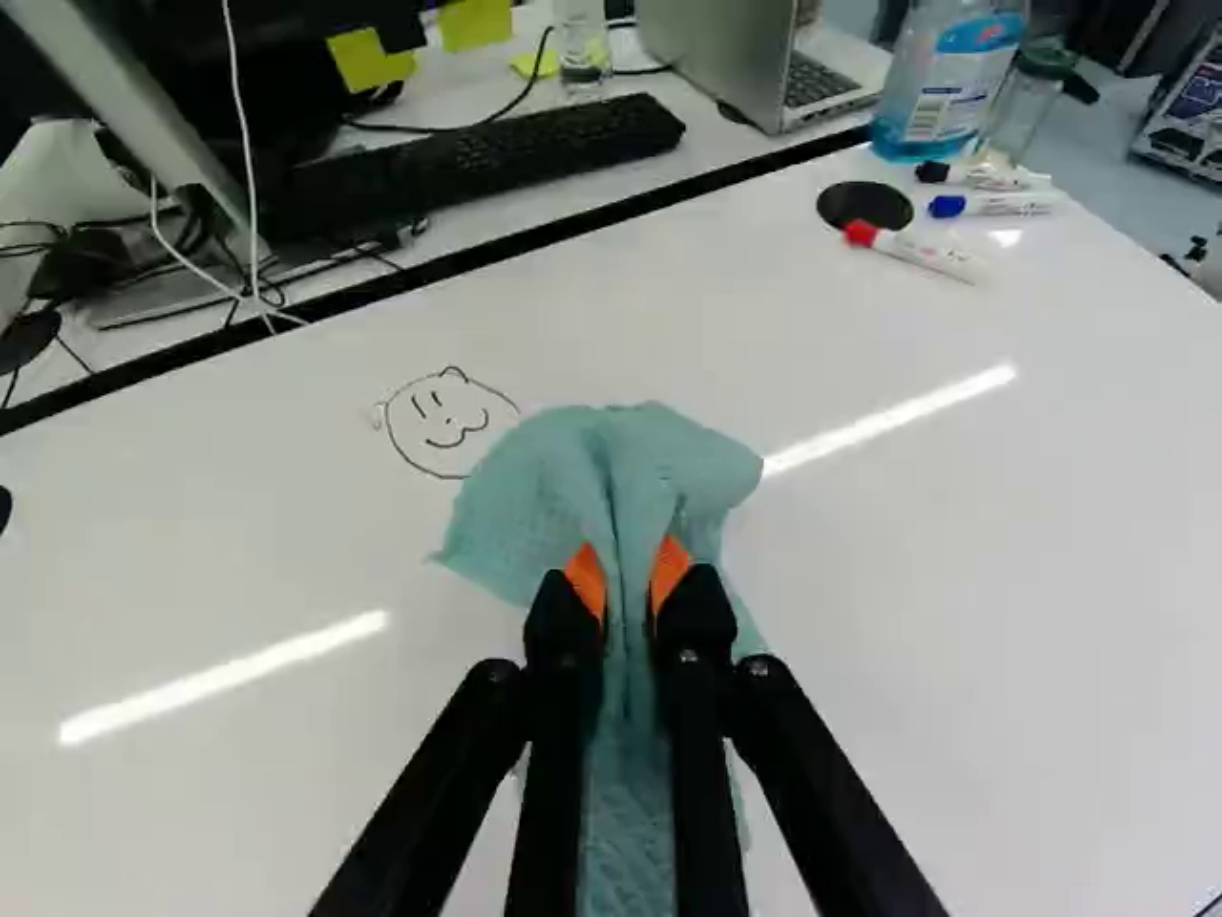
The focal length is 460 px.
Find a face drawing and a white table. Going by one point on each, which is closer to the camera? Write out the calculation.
Face drawing: at (449, 425), depth ≈ 35.2 cm
White table: at (955, 572), depth ≈ 27.3 cm
Depths: 27.3 < 35.2
Closer to the camera: white table
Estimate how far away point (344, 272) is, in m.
0.44
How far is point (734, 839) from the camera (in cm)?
8.5
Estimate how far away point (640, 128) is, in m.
0.48
